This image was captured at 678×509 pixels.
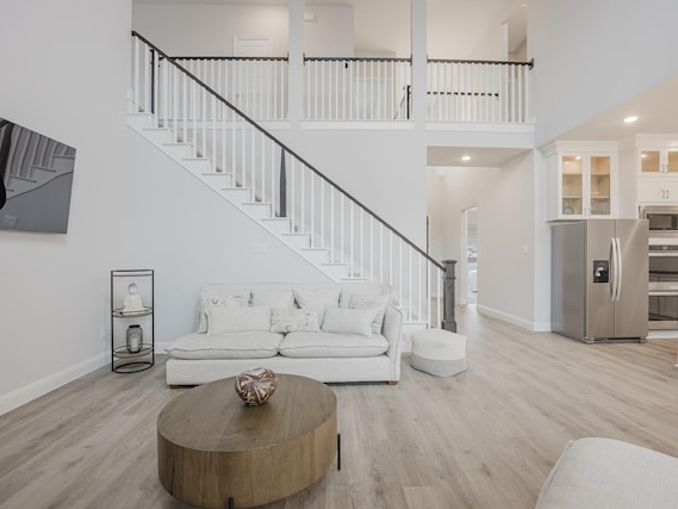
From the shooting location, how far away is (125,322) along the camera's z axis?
389 cm

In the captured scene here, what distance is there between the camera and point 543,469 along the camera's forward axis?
1.89 meters

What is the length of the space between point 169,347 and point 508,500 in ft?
8.82

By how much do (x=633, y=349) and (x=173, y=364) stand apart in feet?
17.2

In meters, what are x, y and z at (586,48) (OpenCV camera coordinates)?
(3.00, -2.49, 4.18)

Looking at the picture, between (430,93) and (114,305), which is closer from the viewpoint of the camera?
(114,305)

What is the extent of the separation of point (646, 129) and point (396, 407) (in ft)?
16.1

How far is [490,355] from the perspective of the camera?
158 inches

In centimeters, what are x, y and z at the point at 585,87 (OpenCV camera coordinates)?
(300, -203, 420)

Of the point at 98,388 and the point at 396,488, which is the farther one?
the point at 98,388

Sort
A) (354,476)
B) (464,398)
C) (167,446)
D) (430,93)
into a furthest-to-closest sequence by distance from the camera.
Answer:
(430,93)
(464,398)
(354,476)
(167,446)

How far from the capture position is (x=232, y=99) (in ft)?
18.6

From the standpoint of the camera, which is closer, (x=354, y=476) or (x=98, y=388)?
(x=354, y=476)

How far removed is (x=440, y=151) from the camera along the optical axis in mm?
5539

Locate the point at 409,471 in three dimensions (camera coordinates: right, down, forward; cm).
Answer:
(38, 118, 188)

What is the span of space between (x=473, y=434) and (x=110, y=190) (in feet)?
13.7

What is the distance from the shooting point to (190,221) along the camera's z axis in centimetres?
411

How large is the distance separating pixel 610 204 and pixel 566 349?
233 centimetres

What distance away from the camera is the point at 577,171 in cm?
503

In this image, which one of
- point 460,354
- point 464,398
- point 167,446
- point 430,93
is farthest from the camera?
point 430,93

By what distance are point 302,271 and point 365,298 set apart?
95 centimetres

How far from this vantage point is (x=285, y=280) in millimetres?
4108

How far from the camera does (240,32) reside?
21.0 ft
